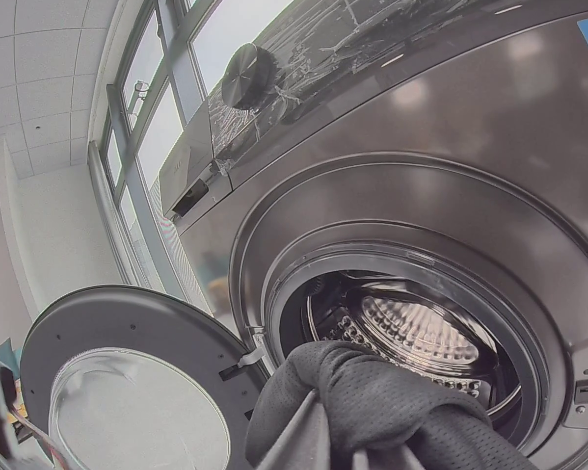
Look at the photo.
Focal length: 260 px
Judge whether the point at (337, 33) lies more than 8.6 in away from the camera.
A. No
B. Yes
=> A. No
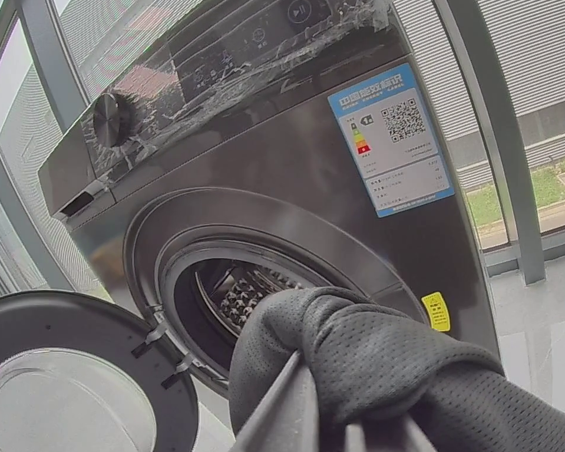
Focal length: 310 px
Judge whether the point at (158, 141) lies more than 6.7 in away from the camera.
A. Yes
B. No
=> A. Yes
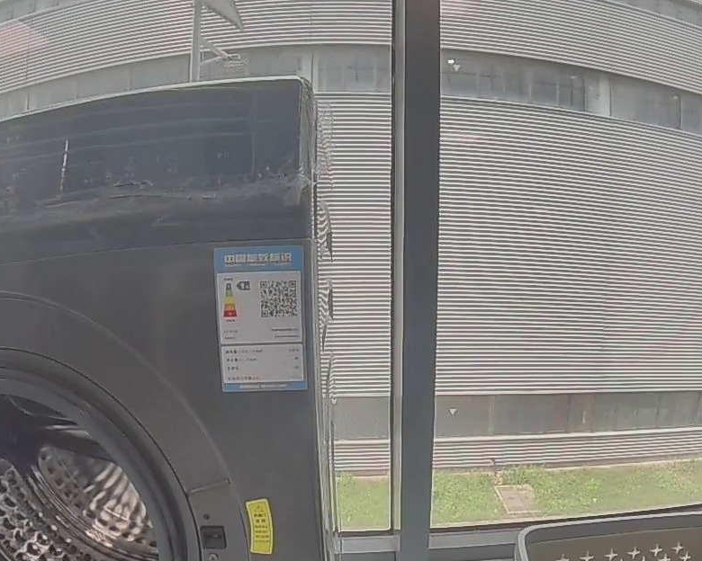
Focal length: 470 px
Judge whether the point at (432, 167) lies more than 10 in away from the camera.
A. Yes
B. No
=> A. Yes
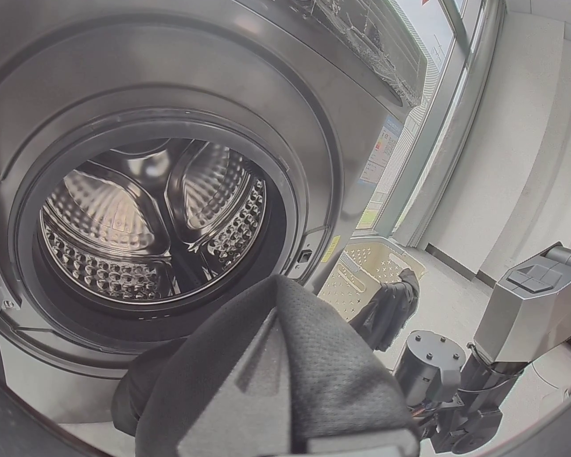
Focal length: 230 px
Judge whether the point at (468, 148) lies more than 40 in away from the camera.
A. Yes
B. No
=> A. Yes
